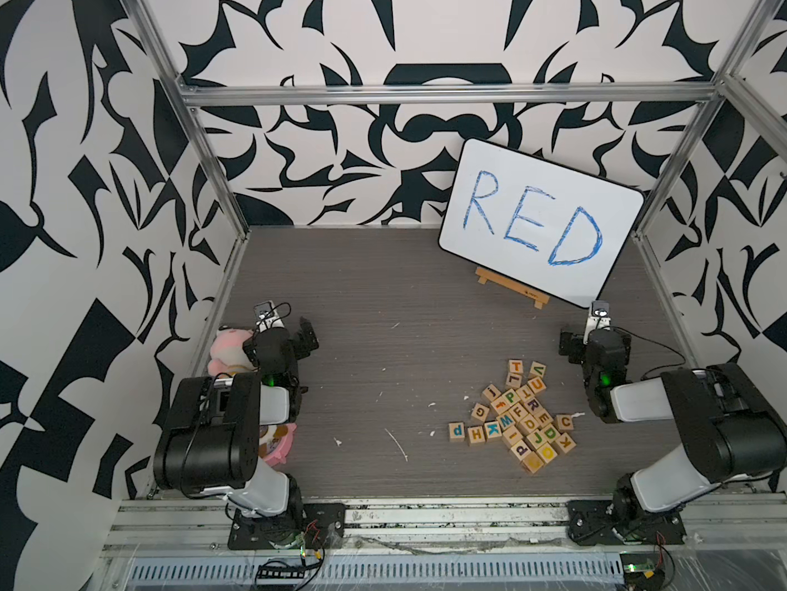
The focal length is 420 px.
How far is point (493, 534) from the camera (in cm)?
75.1
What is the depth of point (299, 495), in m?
0.698
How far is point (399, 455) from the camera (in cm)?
84.1
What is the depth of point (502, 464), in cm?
83.2
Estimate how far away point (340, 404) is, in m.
0.901
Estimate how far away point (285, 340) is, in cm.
73.5
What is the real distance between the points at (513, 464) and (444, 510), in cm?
15.7
